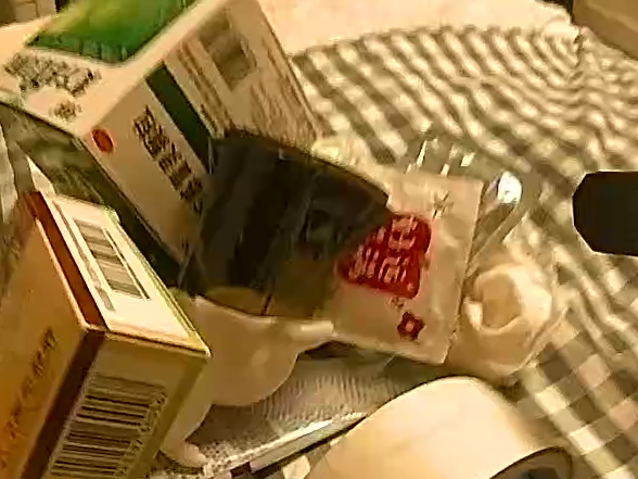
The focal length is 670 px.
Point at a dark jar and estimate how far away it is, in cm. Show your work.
Location: (281, 225)
Endpoints: (263, 315), (309, 149)
Size in the image = sqrt((309 - 263)**2 + (315 - 149)**2) = 172 px
Real size ~ 4.7 cm
Depth = focal length * real size / size in the image = 670 * 4.7 / 172 = 18.3 cm
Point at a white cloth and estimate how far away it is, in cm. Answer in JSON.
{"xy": [509, 301], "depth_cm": 20.6}
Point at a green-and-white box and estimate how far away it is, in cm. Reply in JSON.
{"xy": [151, 95], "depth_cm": 19.3}
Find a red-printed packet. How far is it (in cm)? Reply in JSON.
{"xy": [400, 268], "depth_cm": 22.1}
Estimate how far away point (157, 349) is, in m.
0.132
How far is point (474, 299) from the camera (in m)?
0.217
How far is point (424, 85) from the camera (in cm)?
34.5
